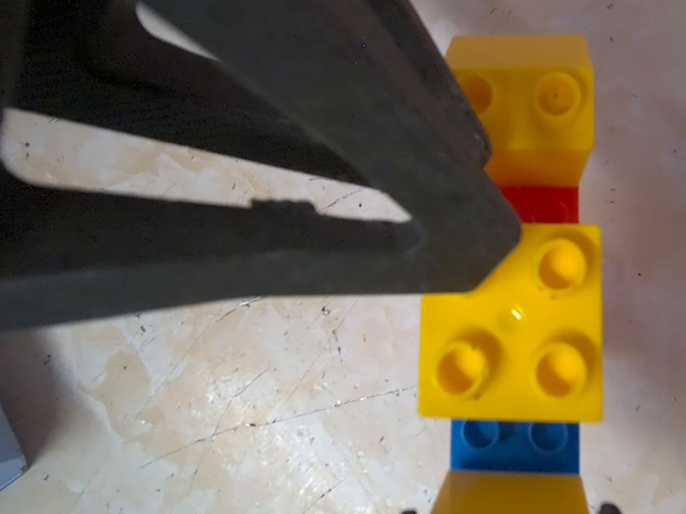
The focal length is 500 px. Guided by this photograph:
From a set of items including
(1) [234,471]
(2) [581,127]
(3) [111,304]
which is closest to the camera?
(3) [111,304]

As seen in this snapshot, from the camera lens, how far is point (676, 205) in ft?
0.612

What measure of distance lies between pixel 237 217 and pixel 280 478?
0.188 m

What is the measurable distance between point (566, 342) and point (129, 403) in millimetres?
230

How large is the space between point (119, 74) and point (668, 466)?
213 millimetres

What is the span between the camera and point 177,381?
0.256m

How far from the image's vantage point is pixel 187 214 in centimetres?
7.1

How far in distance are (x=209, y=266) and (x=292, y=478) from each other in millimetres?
186

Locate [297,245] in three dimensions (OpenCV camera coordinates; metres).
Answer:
(-0.005, -0.001, 0.069)

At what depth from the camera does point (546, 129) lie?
0.303 ft

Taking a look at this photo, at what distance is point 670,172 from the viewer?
0.620 ft

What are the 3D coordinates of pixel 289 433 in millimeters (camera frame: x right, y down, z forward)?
(-20, 72, 234)

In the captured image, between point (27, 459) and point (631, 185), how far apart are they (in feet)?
0.966

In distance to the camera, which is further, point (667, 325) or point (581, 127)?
point (667, 325)

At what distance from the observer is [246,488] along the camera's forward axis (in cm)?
23.8

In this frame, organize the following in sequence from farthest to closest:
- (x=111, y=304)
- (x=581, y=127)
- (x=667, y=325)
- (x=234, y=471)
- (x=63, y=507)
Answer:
1. (x=63, y=507)
2. (x=234, y=471)
3. (x=667, y=325)
4. (x=581, y=127)
5. (x=111, y=304)

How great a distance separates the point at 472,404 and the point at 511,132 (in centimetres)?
5.0

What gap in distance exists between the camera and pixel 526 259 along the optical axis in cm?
8.0

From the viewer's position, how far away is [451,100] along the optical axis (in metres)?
0.086

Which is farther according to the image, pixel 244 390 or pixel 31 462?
pixel 31 462

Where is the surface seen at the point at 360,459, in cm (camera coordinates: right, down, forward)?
(0.9, 8.2, 22.1)

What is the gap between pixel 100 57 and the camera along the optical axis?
9.1cm

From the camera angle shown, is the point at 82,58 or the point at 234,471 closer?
the point at 82,58
